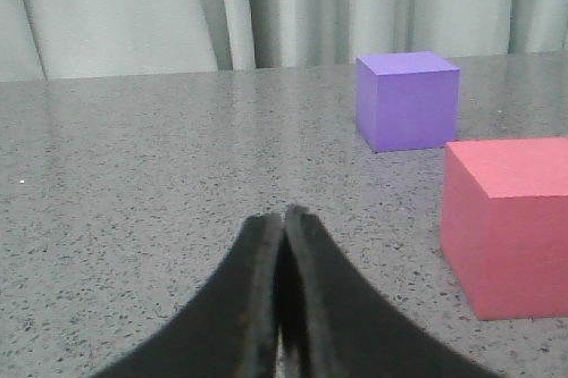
Which is nearer in depth, the purple cube @ (407, 97) or the pink cube @ (537, 220)?
A. the pink cube B. the purple cube

A

Does the purple cube @ (407, 97) measure wider than 5 cm across?
A. No B. Yes

B

